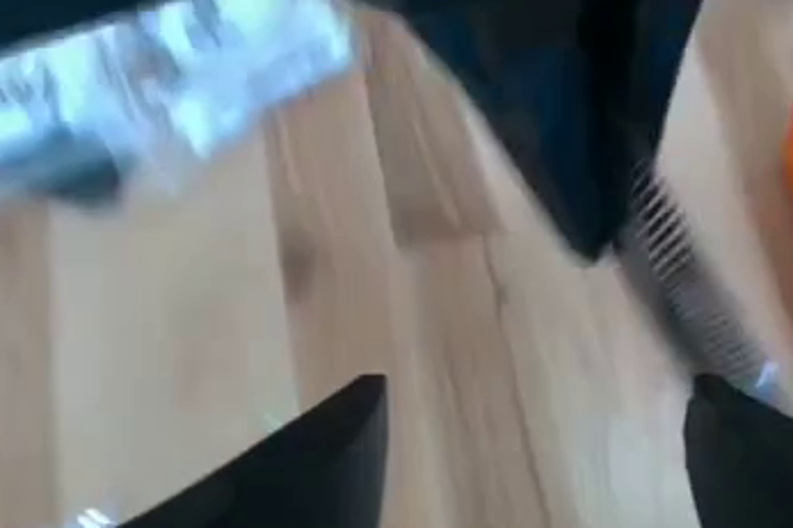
### How far apart are the fingertips and the bagged nail clipper seen at <113, 104>? In inches, please. Leave out the unit.
9.7

